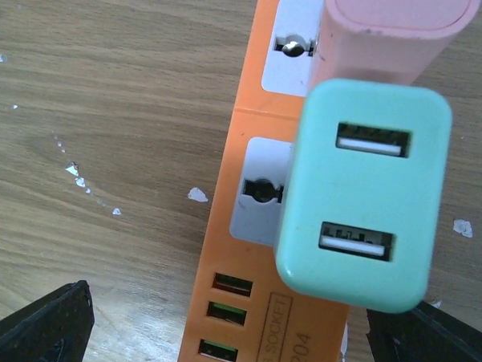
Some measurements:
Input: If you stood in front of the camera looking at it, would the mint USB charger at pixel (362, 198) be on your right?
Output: no
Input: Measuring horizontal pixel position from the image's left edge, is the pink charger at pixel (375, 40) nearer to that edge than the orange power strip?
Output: no
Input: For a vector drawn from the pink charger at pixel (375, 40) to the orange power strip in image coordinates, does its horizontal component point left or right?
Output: left
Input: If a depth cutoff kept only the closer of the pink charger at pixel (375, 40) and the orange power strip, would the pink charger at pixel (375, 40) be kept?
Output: yes
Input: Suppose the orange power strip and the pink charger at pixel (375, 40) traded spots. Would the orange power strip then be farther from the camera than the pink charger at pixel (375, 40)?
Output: no
